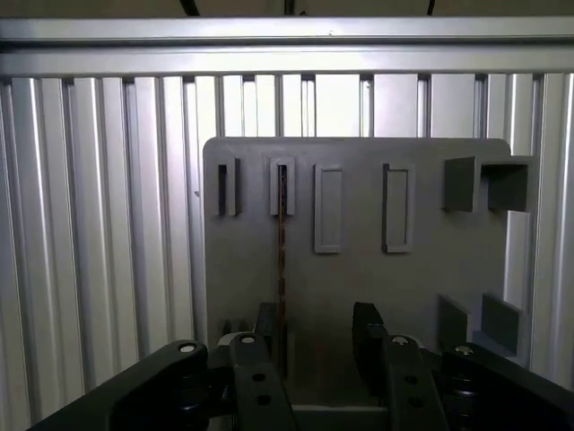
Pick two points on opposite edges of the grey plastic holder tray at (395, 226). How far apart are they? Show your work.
Actual size ≈ 20.6 cm
Edges: (206, 271), (503, 271)
Size in pixels = 503 - 206 = 297 px
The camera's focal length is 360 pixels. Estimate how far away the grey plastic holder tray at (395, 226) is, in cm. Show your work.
Distance = focal length · actual size / size in pixels = 360 · 20.6 / 297 = 25.0 cm
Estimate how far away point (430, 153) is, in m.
0.234
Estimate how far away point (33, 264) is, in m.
0.242
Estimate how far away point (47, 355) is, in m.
0.248
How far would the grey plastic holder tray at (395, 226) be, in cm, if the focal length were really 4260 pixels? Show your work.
Distance = focal length · actual size / size in pixels = 4260 · 20.6 / 297 = 295.5 cm
